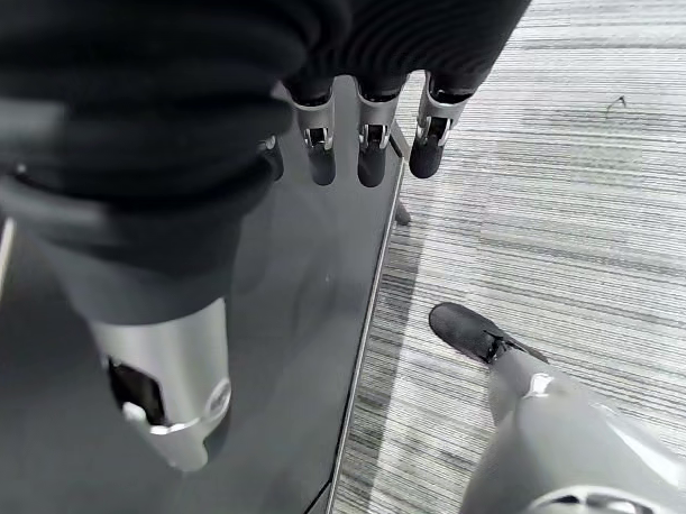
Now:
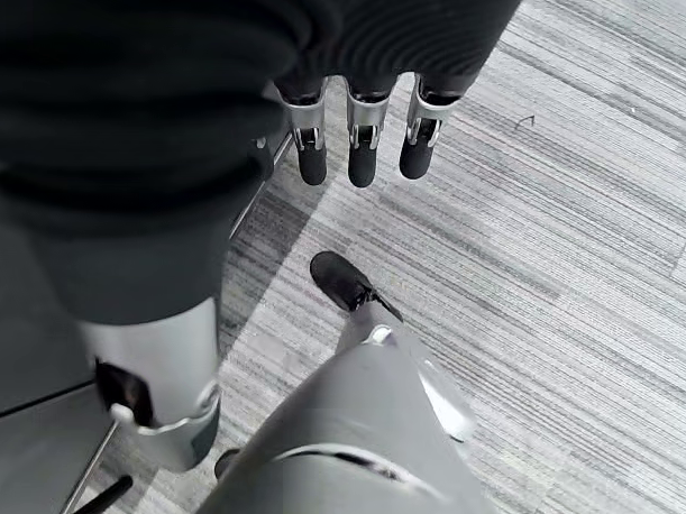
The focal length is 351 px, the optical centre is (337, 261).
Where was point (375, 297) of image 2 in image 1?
[510, 345]
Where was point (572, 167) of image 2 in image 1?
out of view
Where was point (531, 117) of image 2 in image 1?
[620, 98]
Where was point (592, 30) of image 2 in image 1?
out of view
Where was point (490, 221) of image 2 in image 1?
[618, 224]
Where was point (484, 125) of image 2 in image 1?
[567, 127]
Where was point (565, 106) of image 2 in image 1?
[656, 71]
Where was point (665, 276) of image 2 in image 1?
out of view
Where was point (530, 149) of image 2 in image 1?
[634, 132]
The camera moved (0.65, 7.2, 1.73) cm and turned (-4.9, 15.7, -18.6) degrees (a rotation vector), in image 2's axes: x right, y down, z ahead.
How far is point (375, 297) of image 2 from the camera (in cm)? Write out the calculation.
In image 1: (510, 345)
Lens distortion: small
Without the rotation = (510, 345) rotated by (4.9, -15.7, 18.6) degrees = (375, 340)
Parallax in y = 340 - 297 = 43 px
Pixels from centre = 340 - 261 = 79 px
Depth = (focal length × move down - pixels from centre × move ahead) / parallax = (351 × 7.2 - 79 × 1.73) / 43 = (2527.2 - 136.67) / 43 = 2390.53 / 43 = 55.6 cm
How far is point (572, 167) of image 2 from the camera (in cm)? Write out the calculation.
In image 1: out of view, so can't triangulate
Depth ≈ 56.4 cm
